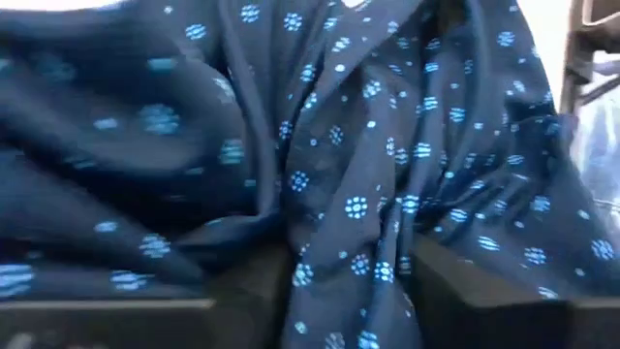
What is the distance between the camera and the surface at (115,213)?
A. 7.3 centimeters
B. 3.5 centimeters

A.

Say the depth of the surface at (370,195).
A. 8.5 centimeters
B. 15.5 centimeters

A.

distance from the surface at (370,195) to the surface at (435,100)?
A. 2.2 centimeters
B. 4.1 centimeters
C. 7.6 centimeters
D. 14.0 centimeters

B.

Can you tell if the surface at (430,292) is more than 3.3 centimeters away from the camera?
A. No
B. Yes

B.

